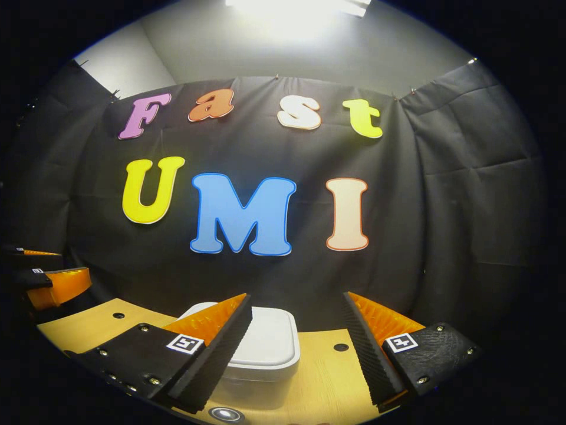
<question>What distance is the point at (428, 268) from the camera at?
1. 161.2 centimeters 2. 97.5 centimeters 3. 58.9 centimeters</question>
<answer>3</answer>
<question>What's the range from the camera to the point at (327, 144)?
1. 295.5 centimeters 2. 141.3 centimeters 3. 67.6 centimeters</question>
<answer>3</answer>
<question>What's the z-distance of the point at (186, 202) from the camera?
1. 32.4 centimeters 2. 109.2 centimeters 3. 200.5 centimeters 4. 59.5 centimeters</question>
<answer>4</answer>
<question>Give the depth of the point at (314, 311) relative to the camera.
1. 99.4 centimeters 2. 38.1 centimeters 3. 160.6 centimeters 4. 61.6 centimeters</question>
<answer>4</answer>
